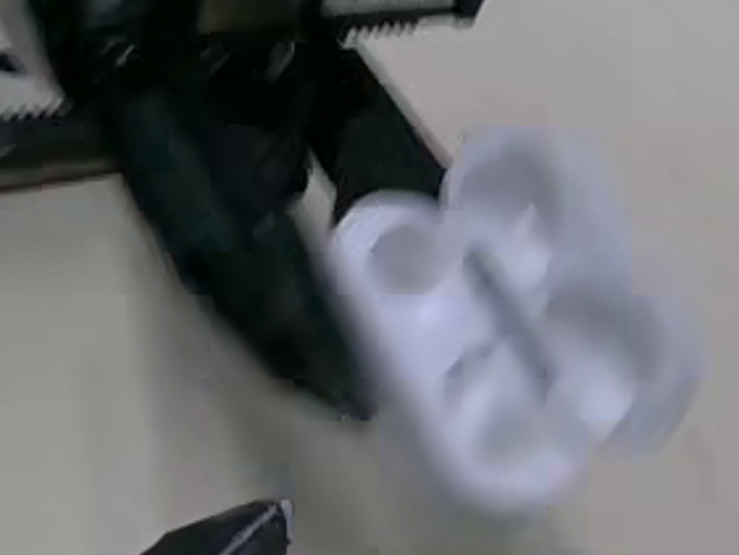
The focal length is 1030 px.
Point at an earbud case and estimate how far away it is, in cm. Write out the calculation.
Location: (500, 332)
Edges: (386, 393), (629, 250)
Apparent size = √((629 - 386)² + (393 - 250)²) = 282 px
True size ≈ 4.2 cm
Distance = focal length × true size / apparent size = 1030 × 4.2 / 282 = 15.3 cm
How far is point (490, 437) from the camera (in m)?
0.137
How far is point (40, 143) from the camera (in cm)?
17.5
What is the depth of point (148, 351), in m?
0.271
